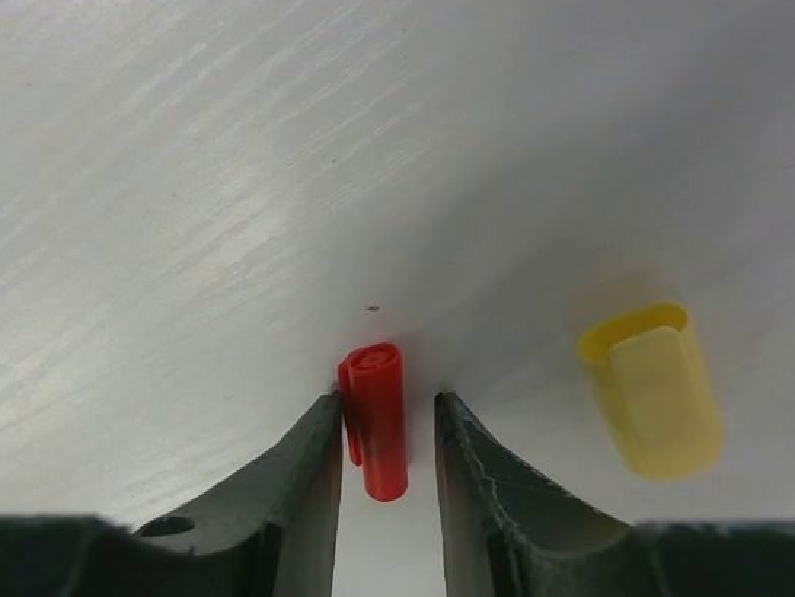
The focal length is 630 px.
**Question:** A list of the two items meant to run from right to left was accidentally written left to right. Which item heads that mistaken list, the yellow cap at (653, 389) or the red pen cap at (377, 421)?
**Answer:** The red pen cap.

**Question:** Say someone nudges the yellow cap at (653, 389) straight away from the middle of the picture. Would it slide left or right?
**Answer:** Right.

